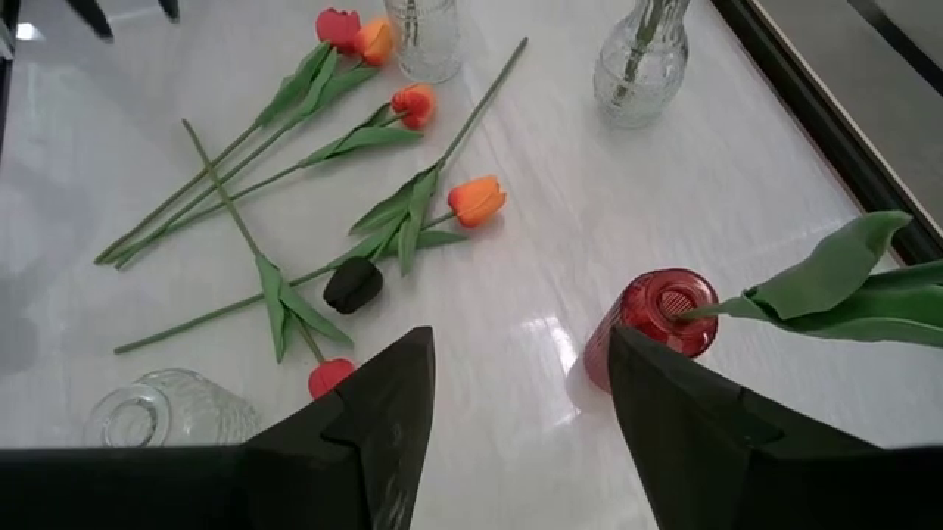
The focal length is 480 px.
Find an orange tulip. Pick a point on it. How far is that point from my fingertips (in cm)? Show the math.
Where the fingertips would meet: pixel (526, 349), depth ≈ 10.9 cm
Orange tulip: pixel (476, 199), depth ≈ 37.4 cm
Ahead = object depth - fingertip depth = 37.4 - 10.9 = 26.5 cm
Right of the fingertips ≈ -1.3 cm
Down from the fingertips ≈ -7.1 cm
Straight-line distance = sqrt(ahead^2 + right^2 + down^2) = sqrt(26.5^2 + (-1.3)^2 + (-7.1)^2) = 27.5 cm
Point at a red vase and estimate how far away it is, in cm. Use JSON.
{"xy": [663, 293], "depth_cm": 24.2}
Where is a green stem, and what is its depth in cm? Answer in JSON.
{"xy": [254, 127], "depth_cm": 44.4}
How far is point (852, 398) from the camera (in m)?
0.330
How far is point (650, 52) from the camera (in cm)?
36.3
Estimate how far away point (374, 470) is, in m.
0.063
